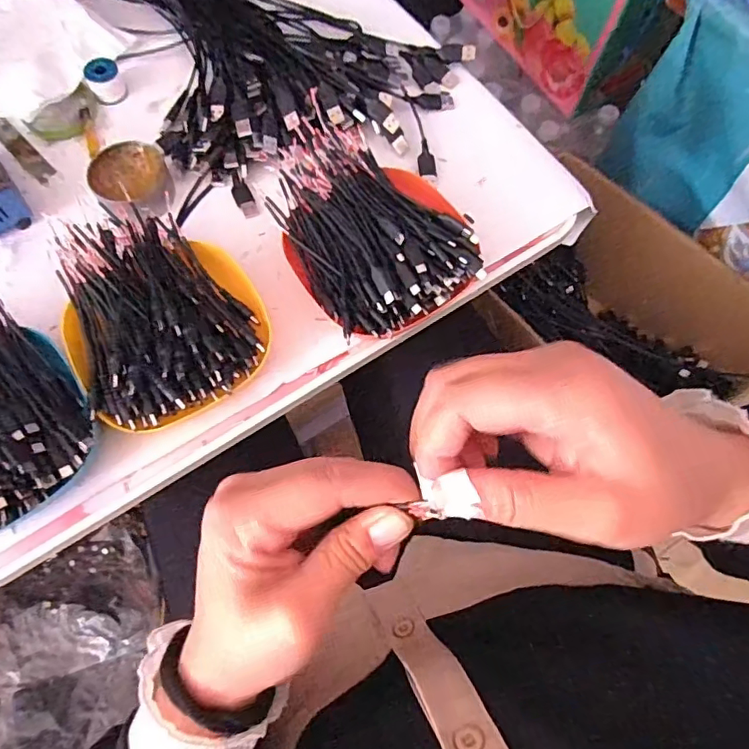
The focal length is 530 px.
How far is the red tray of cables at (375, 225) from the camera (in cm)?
41.6
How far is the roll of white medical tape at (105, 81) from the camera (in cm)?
49.2
